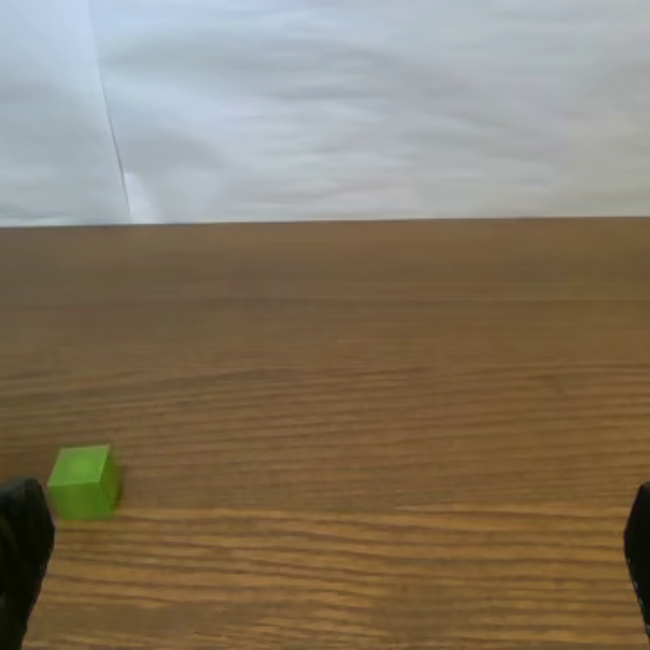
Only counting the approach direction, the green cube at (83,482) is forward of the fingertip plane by 14.8 centimeters.
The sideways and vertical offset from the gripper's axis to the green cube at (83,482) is 12.8 centimeters to the left and 13.2 centimeters down.
